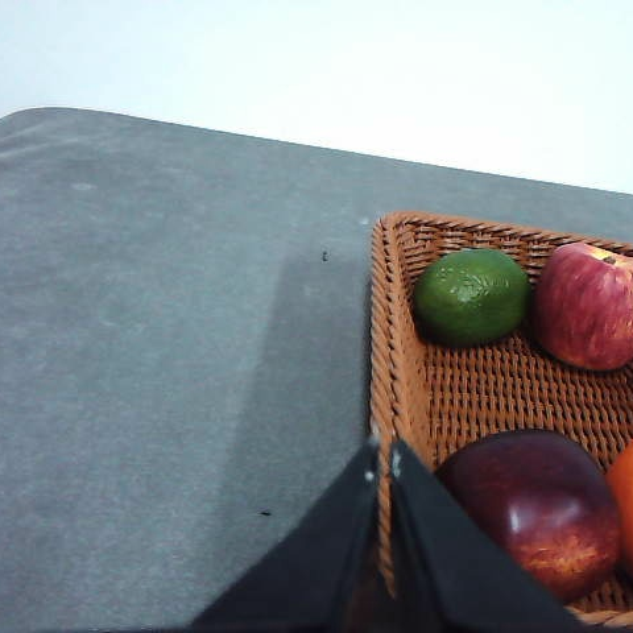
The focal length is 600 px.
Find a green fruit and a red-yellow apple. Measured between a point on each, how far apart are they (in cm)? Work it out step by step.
Green fruit: at (471, 296), depth ≈ 33.7 cm
Red-yellow apple: at (598, 296), depth ≈ 33.2 cm
Gap across the image ≈ 6.9 cm
Depth gap = 33.7 - 33.2 = 0.5 cm
Total distance = √(gap across the image² + depth gap²) = √(6.9² + 0.5²) = 6.9 cm
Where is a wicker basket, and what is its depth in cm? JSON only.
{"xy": [439, 398], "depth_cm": 32.3}
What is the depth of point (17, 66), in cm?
66.0
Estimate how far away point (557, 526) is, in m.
0.19
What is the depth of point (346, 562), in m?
0.08
